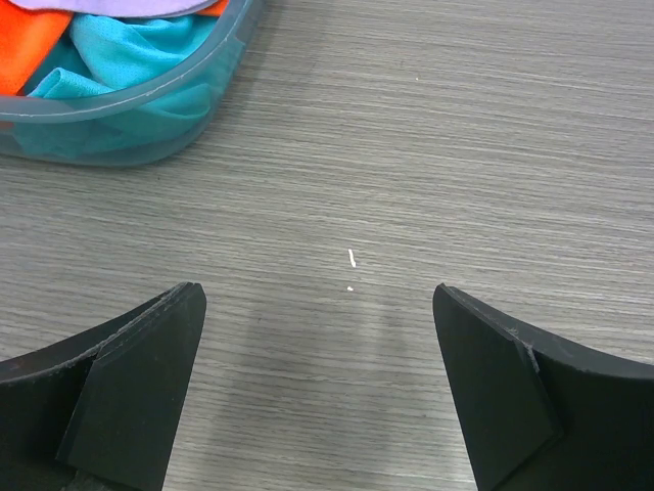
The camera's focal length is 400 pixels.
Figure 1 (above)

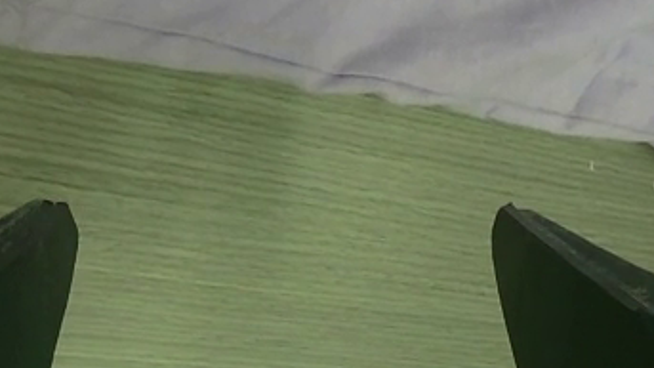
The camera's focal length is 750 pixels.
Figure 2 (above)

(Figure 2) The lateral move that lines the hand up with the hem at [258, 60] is 1cm to the left.
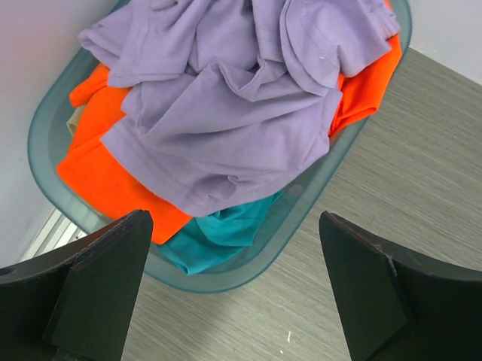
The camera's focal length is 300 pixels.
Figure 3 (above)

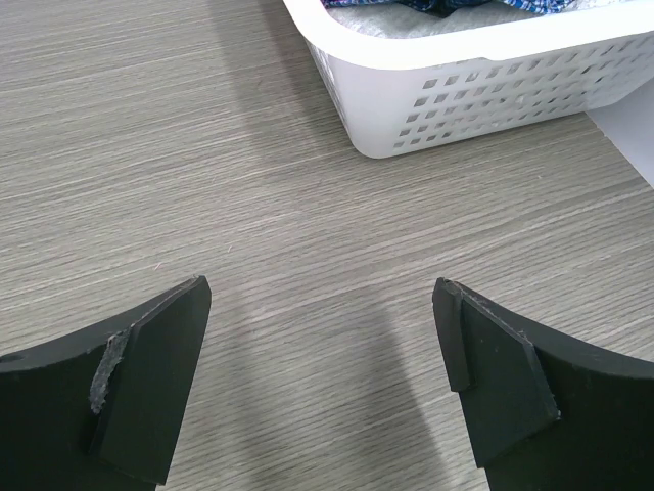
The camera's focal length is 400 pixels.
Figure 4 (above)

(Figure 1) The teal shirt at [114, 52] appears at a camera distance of 19cm.
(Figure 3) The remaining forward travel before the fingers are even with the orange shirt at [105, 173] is 7cm.
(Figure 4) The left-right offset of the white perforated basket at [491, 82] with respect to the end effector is 8cm to the right.
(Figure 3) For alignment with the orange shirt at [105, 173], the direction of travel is left.
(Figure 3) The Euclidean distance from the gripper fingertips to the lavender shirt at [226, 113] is 7cm.
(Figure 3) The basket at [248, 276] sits 11cm from the gripper's fingertips.
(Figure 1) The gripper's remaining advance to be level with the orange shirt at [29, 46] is 10cm.
